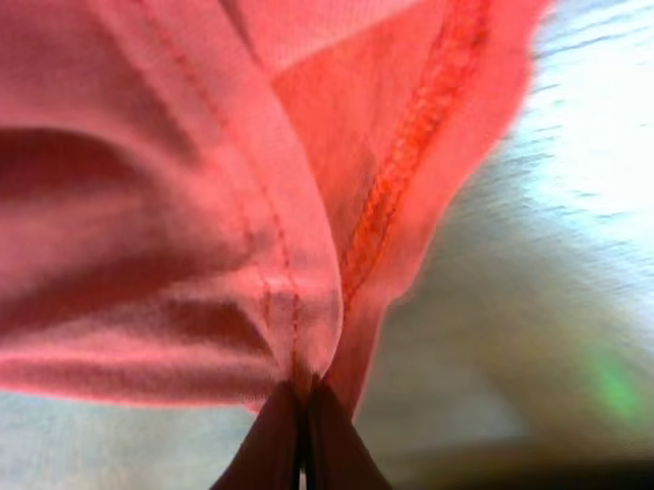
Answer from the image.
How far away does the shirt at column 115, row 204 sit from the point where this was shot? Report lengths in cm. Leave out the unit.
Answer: 8.5
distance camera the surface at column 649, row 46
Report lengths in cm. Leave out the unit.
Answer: 7.0
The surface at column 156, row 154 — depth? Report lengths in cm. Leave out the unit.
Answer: 7.9
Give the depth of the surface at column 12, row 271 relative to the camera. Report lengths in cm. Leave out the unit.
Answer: 9.3
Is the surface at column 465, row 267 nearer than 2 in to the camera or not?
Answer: No.
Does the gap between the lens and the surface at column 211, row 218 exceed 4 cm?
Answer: Yes.
